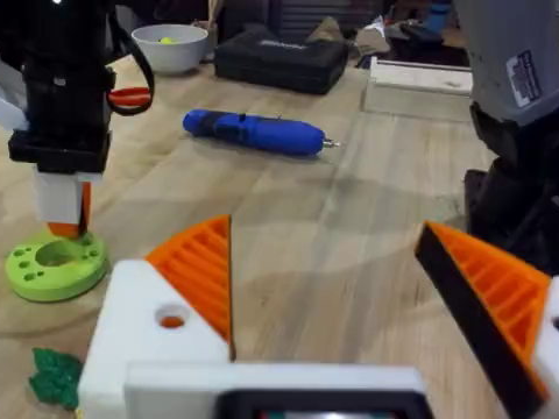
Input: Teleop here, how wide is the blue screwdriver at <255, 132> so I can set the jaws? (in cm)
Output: 4.5 centimeters
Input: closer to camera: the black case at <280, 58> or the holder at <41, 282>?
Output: The holder
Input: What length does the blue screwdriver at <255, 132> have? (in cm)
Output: 23.0 centimeters
